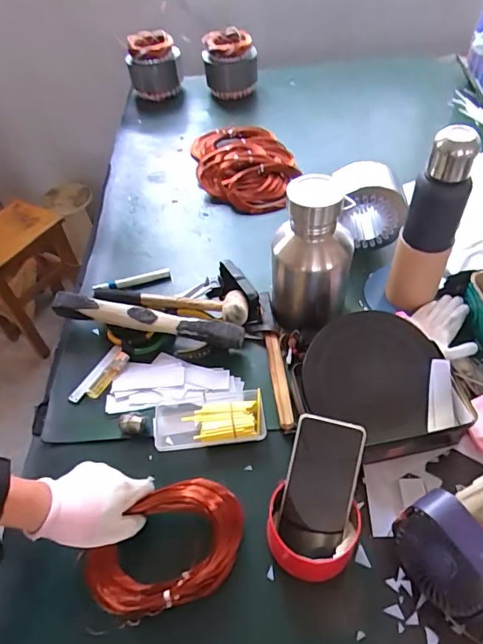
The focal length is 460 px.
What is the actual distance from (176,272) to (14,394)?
1.240 m

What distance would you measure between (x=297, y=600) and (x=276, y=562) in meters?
0.045

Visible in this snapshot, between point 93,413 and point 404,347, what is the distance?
0.467 meters

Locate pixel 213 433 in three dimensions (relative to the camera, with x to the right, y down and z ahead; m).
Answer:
(-0.039, 0.153, 0.640)

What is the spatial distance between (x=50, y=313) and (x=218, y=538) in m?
1.349

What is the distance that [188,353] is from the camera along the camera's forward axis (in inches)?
29.27

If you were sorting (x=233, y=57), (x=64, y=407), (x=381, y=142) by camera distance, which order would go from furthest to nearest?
(x=381, y=142) → (x=233, y=57) → (x=64, y=407)

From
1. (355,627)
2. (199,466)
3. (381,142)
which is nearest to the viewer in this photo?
(355,627)

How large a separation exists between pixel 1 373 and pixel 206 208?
1.244 m

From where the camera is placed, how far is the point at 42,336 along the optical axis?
1.737 meters

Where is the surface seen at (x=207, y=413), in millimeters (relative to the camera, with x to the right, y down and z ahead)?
(-48, 132, 670)

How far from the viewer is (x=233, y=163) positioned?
3.458 feet

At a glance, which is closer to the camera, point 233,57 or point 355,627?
point 355,627

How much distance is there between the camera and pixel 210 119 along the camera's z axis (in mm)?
1269

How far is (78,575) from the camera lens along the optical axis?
537 millimetres

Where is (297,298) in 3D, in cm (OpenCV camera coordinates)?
(8.8, -3.7, 73.2)

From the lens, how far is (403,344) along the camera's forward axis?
2.146 feet

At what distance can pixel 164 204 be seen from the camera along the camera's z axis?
1.032m

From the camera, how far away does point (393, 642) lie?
0.504 meters

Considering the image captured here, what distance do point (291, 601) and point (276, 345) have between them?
0.355m

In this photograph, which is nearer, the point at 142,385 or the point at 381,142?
the point at 142,385

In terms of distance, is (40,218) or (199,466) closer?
(199,466)

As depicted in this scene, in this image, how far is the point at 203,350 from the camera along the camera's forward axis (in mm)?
752
